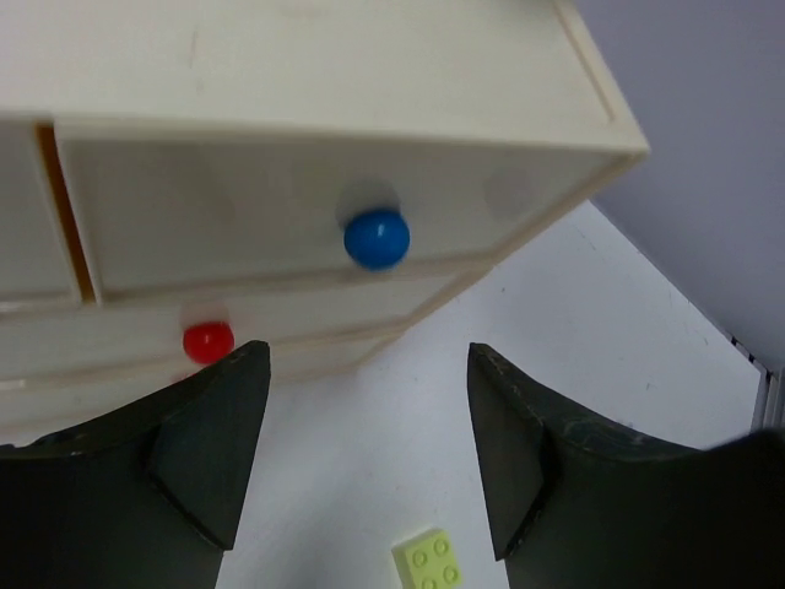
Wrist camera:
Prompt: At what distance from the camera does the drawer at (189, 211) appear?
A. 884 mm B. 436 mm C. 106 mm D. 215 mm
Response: C.

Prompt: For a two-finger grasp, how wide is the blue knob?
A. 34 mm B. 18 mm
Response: B.

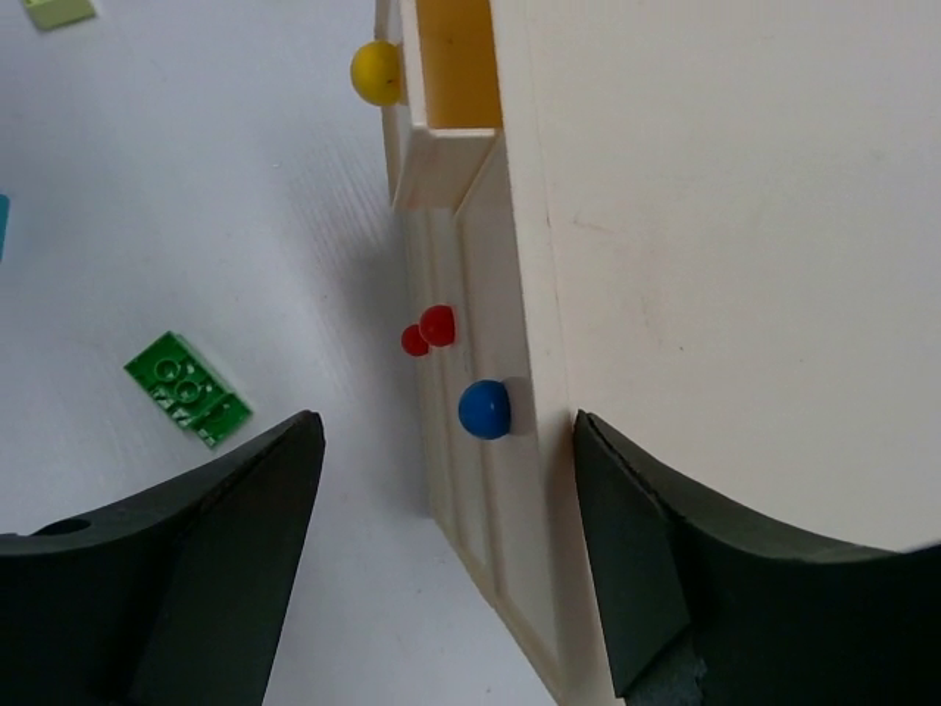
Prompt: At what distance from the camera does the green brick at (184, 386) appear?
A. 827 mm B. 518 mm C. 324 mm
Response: C.

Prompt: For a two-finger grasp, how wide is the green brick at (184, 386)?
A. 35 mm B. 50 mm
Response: A.

